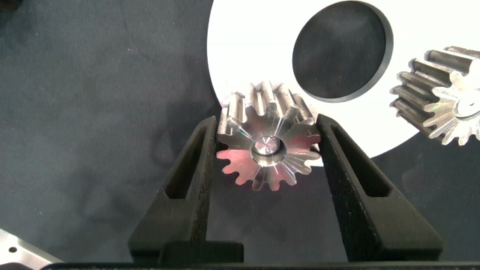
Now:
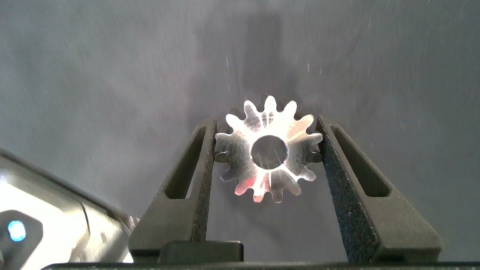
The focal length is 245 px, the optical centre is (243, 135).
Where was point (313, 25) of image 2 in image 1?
hidden
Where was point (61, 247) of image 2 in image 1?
out of view
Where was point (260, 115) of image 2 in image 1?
moved
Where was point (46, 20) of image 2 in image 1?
[107, 163]
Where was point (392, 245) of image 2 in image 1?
on the gripper
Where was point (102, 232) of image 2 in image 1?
out of view
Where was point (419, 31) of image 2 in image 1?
[448, 233]
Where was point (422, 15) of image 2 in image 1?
[455, 224]
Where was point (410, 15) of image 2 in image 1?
[445, 222]
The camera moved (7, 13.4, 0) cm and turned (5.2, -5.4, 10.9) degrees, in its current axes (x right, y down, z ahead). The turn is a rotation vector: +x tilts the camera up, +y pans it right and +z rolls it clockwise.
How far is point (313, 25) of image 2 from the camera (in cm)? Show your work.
Same point in image 1: hidden, so can't triangulate
Estimated depth ≈ 17.0 cm
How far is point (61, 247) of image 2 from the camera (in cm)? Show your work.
Same point in image 1: out of view, so can't triangulate
Estimated depth ≈ 31.7 cm
